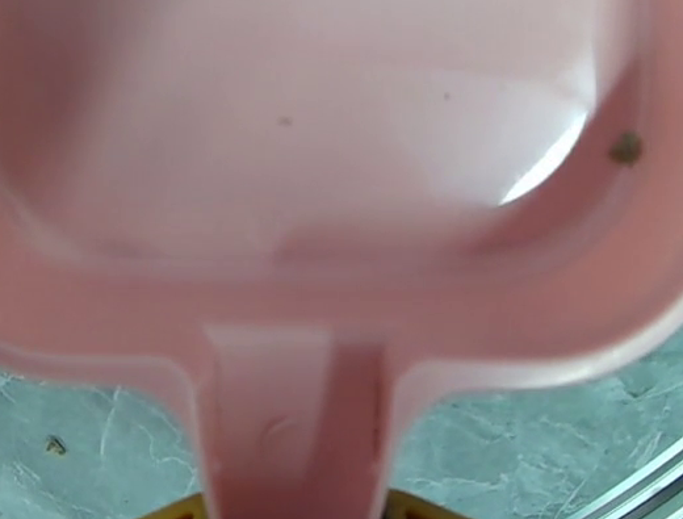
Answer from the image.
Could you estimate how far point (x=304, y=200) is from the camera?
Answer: 9.5cm
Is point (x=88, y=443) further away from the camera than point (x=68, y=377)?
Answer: yep
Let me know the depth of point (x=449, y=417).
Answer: 20.3cm
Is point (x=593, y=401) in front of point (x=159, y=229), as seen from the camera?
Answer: nope
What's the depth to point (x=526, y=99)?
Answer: 9.2cm
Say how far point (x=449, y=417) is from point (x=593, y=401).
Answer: 5.7cm
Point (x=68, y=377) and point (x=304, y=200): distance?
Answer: 4.9cm
